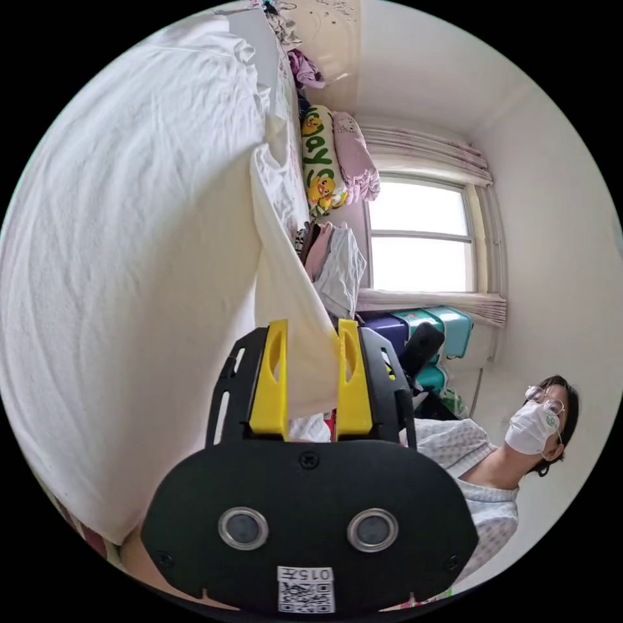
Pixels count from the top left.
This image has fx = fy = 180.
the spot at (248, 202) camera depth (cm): 23
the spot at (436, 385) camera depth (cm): 106
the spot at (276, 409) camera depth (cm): 7
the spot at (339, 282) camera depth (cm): 64
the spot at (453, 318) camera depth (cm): 117
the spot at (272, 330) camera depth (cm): 11
